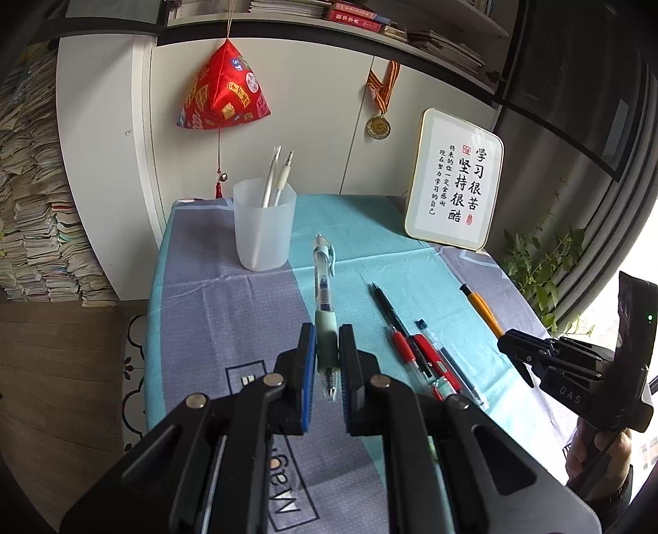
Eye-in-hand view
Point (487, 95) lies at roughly 590 mm from the camera.
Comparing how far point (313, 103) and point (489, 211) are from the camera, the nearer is point (489, 211).
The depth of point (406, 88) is 529 mm.
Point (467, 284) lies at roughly 372 mm from the camera.
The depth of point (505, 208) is 759 mm.
